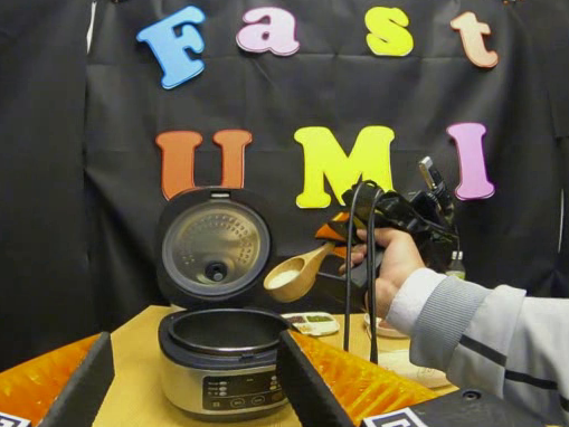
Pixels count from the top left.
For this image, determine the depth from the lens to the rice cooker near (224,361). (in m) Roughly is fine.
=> 0.44 meters
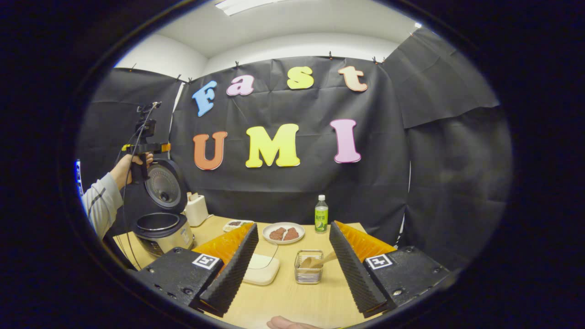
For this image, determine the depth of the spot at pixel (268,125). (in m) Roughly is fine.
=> 0.93 meters
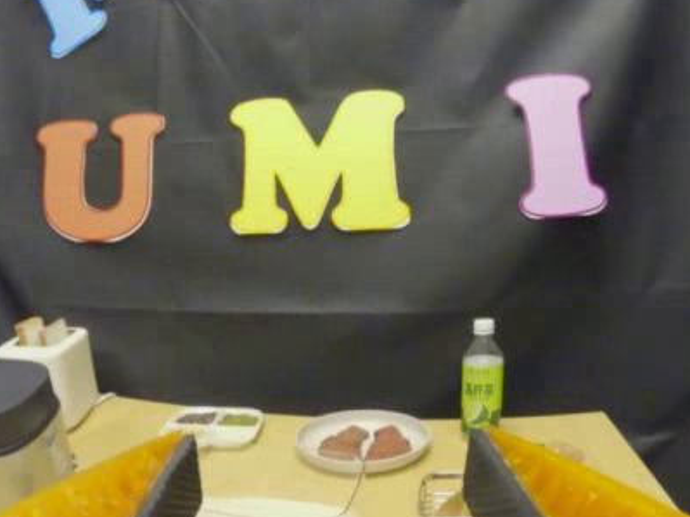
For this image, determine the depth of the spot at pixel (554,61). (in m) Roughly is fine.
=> 0.97 meters
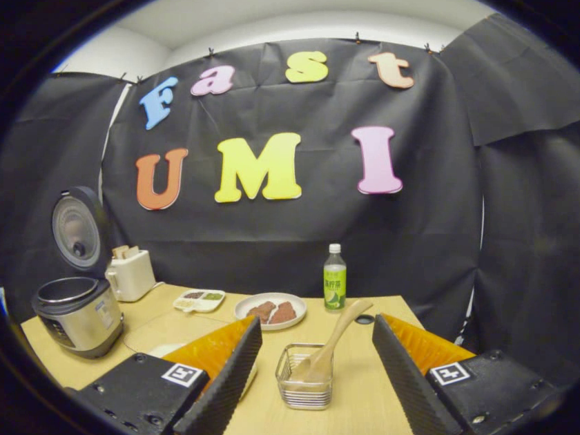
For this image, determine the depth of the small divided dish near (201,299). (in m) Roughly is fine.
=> 0.63 meters
